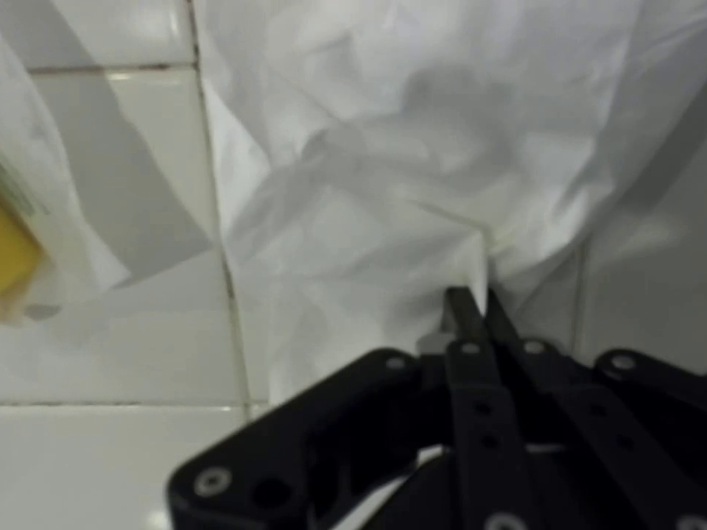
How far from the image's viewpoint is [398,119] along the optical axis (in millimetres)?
150

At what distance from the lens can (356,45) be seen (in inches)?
5.70

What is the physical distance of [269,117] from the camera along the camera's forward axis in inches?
6.05

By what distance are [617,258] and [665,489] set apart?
0.103m

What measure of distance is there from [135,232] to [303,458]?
0.110 meters

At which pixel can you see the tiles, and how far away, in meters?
[94,456], 0.208 meters

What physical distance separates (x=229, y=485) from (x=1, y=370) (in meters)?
0.153

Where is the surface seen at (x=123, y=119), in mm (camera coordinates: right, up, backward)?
(-67, 42, -161)

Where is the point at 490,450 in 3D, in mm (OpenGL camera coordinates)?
(22, -30, -86)

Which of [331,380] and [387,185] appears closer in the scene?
[331,380]

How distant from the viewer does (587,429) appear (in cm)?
9.0

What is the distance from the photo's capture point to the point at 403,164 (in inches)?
6.05

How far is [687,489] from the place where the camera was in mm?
74

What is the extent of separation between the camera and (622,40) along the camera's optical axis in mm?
136

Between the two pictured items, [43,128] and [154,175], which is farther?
[154,175]

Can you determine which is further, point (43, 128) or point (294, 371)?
point (294, 371)

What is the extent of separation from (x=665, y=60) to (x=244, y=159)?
11.6 cm

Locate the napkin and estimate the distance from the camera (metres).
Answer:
(374,214), 0.159 metres

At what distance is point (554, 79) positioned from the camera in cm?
14.1
